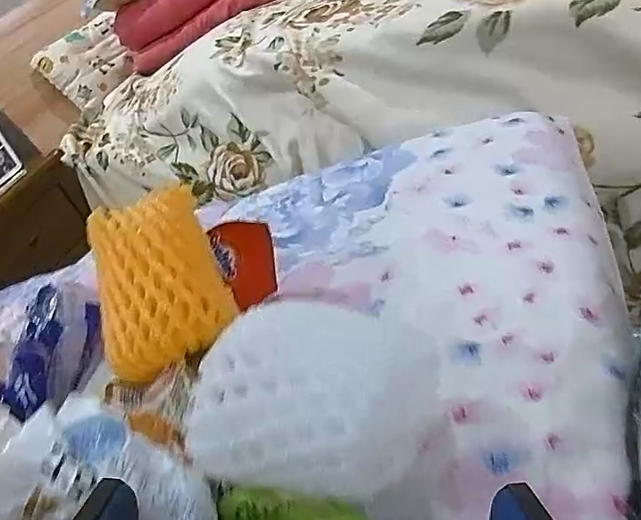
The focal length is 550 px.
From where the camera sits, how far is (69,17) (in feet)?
4.842

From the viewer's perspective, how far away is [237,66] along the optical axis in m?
0.910

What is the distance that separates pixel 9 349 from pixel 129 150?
84.4 centimetres

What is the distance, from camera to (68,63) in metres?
1.382

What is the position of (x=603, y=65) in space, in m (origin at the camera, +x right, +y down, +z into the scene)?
(0.308, -0.224, 0.524)

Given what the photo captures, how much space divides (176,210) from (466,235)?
13.6cm

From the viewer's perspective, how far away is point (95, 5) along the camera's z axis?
117.4cm

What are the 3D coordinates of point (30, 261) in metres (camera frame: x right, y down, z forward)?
(-0.717, -0.015, 1.237)

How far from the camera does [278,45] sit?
850 mm

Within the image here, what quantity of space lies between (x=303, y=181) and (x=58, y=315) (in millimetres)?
193

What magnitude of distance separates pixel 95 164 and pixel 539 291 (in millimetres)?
1239

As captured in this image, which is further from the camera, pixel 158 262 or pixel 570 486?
pixel 158 262

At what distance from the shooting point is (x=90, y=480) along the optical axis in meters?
0.126

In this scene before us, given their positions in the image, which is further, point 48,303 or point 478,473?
point 48,303

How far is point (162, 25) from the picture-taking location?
1194mm

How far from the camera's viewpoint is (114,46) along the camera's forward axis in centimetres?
144.4

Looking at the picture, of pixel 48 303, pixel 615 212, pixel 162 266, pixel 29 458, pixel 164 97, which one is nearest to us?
pixel 29 458

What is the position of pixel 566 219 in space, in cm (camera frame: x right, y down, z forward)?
(11.8, -2.2, 24.7)

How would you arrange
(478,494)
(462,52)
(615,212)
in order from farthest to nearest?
(462,52) → (615,212) → (478,494)

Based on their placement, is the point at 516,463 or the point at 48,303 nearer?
the point at 516,463

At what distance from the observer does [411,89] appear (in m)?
0.705

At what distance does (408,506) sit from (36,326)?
10.43 inches

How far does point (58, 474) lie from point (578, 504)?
14.7 centimetres
